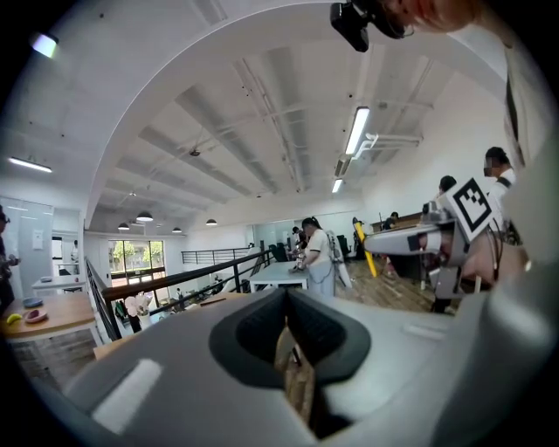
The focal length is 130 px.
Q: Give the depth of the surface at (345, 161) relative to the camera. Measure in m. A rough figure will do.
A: 2.7 m
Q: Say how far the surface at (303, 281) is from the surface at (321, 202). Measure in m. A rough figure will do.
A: 5.0 m
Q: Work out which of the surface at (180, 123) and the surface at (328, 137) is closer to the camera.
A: the surface at (180, 123)
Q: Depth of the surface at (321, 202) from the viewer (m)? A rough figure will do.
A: 5.9 m
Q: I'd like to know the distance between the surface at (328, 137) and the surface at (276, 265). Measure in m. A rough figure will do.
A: 3.2 m
